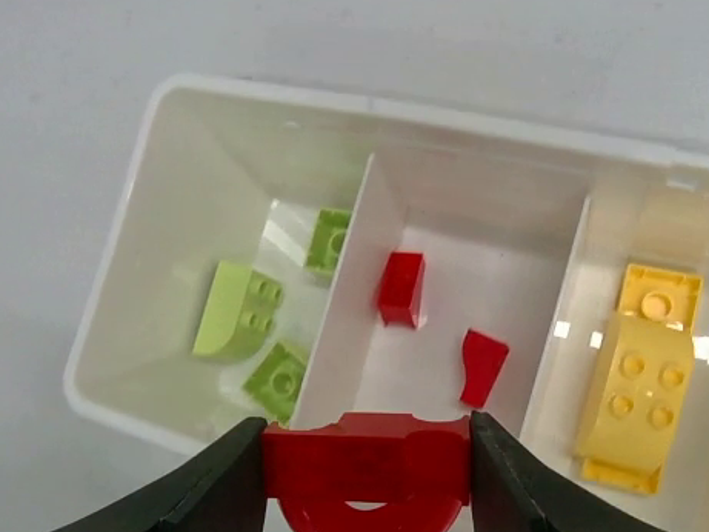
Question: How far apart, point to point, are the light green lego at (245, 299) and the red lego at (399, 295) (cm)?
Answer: Around 7.3 cm, point to point.

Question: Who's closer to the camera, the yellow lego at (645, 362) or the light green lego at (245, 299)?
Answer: The yellow lego.

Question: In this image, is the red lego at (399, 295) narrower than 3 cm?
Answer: yes

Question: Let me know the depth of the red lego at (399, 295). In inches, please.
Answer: 11.1 in or so.

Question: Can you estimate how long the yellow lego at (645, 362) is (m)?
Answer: It measures roughly 0.095 m.

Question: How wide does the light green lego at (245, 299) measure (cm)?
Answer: I'd put it at 3.5 cm.

